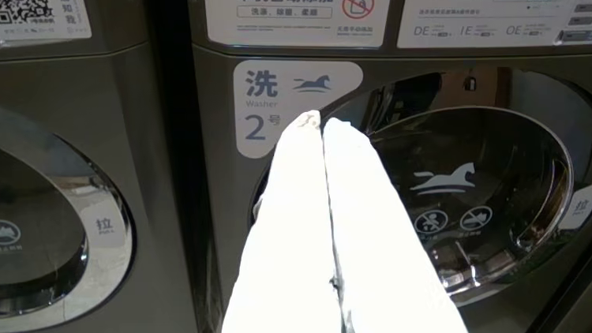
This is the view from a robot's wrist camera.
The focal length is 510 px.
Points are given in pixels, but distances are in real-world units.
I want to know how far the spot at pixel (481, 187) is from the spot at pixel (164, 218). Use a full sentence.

The straight-line distance between the spot at pixel (481, 187) and the spot at pixel (164, 218) is 48 cm.

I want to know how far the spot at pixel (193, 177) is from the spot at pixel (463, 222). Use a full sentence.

The straight-line distance between the spot at pixel (193, 177) and the spot at pixel (463, 222) is 43 cm.

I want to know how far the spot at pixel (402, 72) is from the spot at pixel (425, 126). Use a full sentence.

The straight-line distance between the spot at pixel (402, 72) and the spot at pixel (425, 126) is 11 cm.

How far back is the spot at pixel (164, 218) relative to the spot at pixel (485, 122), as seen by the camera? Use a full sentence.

The spot at pixel (164, 218) is farther from the camera than the spot at pixel (485, 122) by 10 cm.

